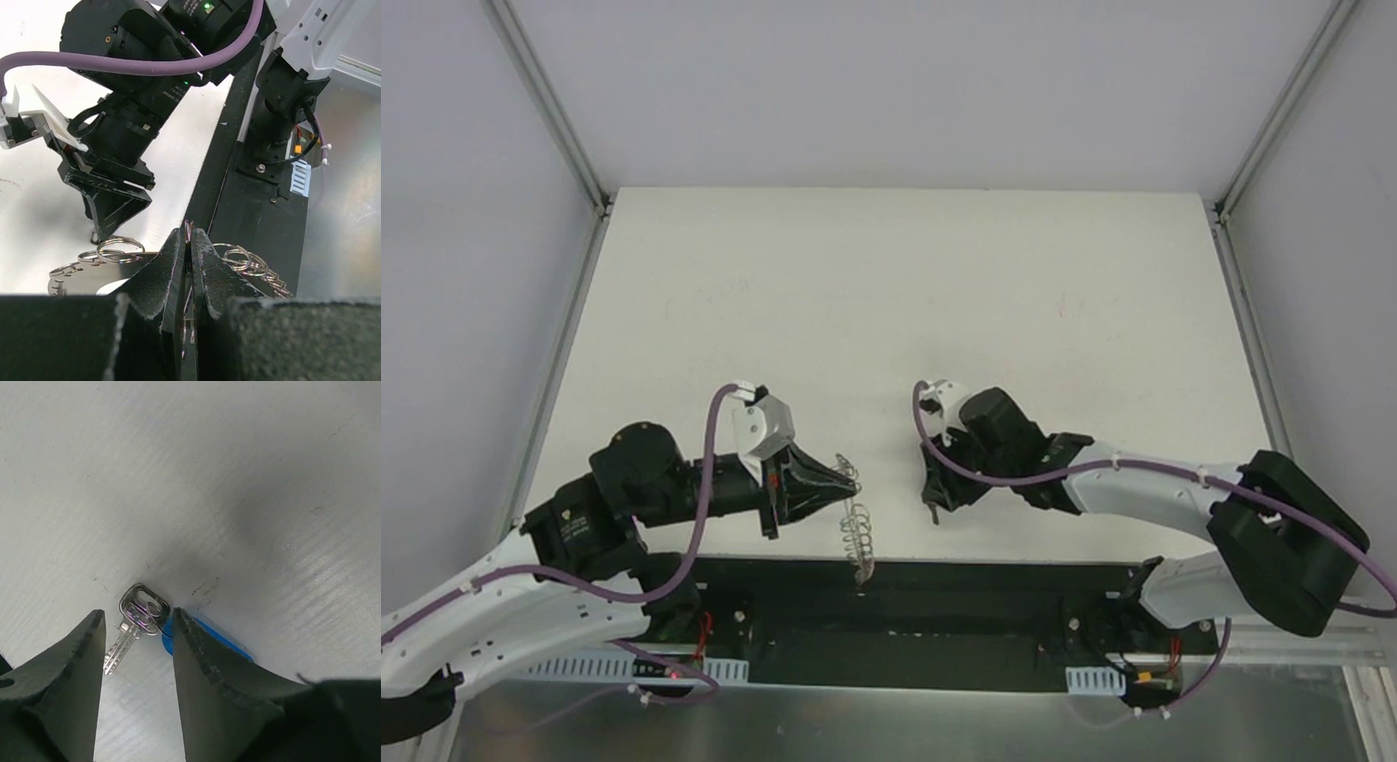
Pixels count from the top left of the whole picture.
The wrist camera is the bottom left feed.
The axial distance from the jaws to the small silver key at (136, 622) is 0.4 inches.
